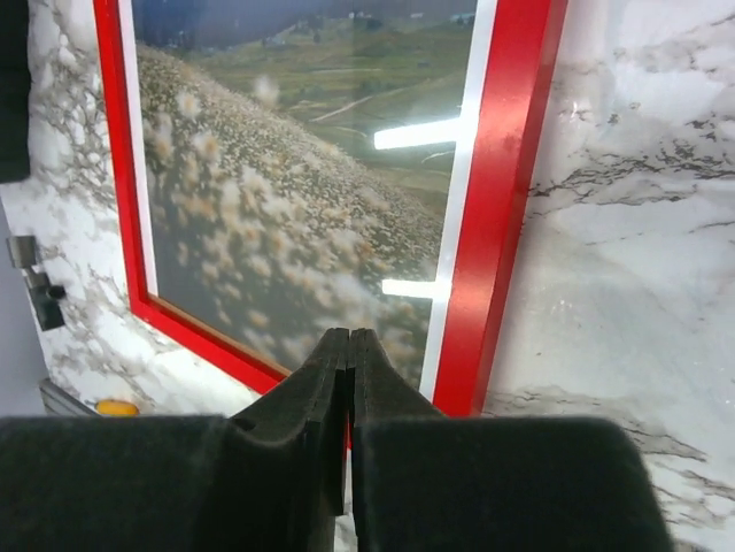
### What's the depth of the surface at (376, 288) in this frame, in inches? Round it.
10 inches.

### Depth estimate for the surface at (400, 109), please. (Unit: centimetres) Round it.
21 centimetres.

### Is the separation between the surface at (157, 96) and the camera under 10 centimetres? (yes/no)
No.

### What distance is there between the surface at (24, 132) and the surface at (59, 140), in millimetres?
75 millimetres.

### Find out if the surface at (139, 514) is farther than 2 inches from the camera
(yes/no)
No.

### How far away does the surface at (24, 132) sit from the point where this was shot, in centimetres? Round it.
51 centimetres.

